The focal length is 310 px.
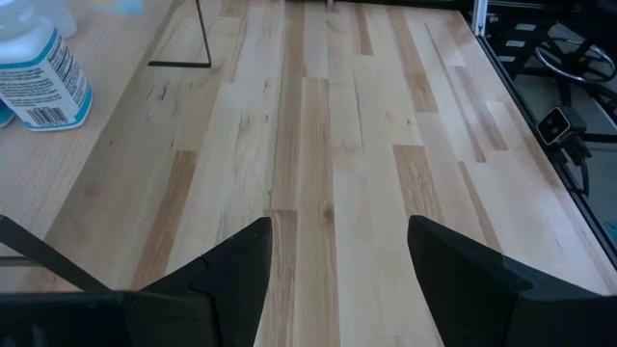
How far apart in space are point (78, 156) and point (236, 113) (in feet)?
0.873

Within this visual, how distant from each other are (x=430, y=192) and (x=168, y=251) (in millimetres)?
317

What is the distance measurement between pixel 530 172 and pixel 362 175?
243mm

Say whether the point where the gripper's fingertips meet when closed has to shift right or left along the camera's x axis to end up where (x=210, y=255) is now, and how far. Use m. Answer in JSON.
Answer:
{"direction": "left", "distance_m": 0.034}

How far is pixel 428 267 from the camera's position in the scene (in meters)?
0.090

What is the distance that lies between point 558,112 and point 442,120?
0.153 meters

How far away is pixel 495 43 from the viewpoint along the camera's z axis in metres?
0.777

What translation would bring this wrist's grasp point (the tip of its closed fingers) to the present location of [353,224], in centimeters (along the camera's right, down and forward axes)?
(3.8, 3.6, 25.3)

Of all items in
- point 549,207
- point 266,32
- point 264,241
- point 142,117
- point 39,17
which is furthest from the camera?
point 266,32

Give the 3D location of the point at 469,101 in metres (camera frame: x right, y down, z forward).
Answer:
(0.264, -0.125, 0.518)

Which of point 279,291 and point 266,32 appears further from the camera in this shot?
point 266,32

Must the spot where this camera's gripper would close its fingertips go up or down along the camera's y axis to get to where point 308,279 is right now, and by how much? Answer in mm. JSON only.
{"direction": "down", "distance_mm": 86}

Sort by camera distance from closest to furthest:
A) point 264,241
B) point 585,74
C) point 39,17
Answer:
point 264,241
point 39,17
point 585,74

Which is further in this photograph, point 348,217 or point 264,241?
point 348,217

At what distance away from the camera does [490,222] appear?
379 millimetres

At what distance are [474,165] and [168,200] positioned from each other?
15.88 inches

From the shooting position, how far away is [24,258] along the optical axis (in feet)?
0.554

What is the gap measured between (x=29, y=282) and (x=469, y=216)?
1.559 feet

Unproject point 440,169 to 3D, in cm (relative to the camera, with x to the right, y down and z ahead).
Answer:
(17.4, -1.0, 42.3)

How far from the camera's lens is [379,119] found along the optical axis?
1.558 feet

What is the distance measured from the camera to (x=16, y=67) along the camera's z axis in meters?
0.182

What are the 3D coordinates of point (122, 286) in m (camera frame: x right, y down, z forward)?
(-0.184, 0.107, 0.302)

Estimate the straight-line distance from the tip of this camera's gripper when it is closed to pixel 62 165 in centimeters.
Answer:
20.1

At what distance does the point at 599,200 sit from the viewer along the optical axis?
410mm

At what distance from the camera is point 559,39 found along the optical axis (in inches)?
83.71

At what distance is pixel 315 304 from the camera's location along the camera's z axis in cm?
30.6
